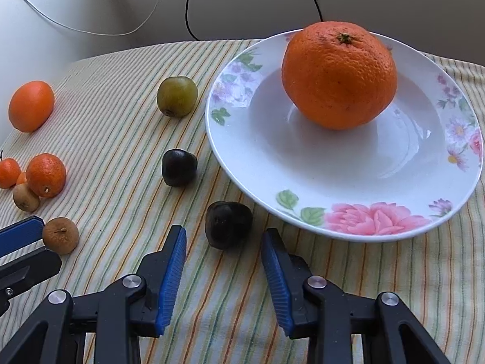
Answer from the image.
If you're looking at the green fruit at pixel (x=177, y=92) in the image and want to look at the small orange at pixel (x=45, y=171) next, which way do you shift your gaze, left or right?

left

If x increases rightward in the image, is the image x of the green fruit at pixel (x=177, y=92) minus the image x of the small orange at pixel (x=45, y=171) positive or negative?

positive

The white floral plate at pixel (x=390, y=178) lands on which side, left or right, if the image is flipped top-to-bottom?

right

